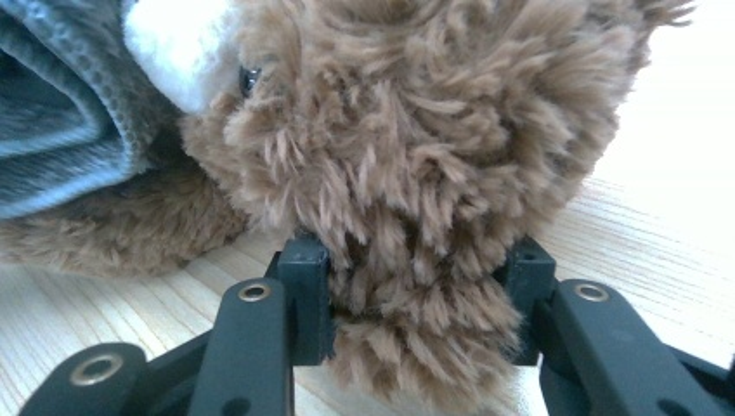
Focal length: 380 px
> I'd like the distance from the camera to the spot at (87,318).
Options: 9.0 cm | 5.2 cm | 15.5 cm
15.5 cm
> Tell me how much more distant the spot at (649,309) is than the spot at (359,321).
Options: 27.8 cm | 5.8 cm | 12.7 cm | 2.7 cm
2.7 cm
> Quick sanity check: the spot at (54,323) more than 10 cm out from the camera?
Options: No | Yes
Yes
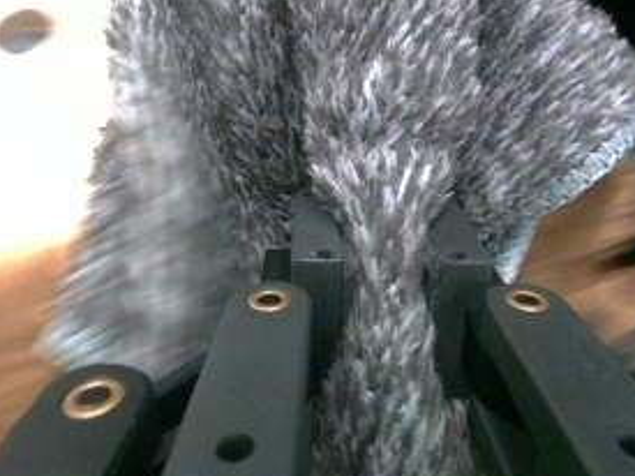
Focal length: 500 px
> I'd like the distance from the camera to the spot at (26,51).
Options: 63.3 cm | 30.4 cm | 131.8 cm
30.4 cm
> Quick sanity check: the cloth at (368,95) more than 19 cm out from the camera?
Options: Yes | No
No
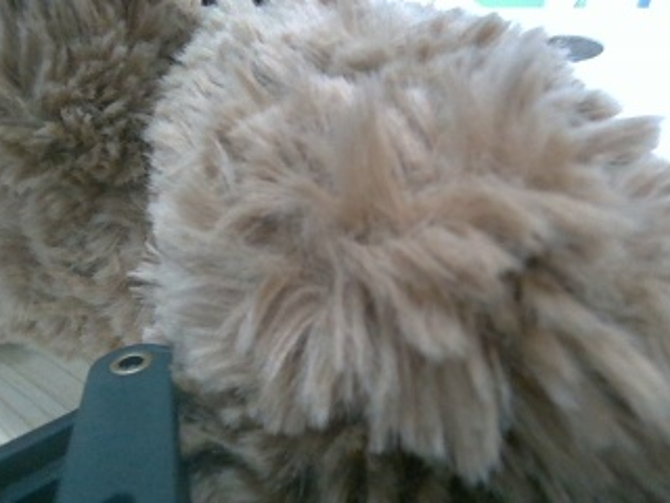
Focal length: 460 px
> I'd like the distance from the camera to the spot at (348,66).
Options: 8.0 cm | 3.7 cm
8.0 cm
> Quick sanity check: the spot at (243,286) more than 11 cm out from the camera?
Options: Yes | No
No
